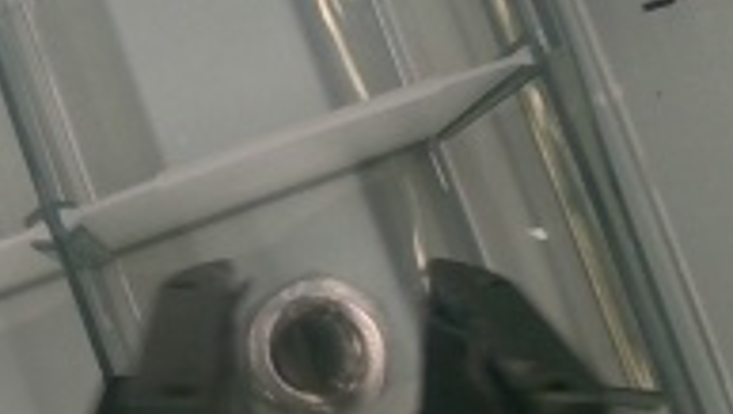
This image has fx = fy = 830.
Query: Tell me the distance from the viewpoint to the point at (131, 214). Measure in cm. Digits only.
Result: 10.2
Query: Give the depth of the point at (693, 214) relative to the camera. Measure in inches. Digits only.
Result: 5.8
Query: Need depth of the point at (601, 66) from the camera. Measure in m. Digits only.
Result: 0.140
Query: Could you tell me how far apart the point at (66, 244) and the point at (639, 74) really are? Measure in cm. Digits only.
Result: 9.7
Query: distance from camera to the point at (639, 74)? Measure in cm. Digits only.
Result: 14.5
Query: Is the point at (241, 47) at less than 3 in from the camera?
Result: no
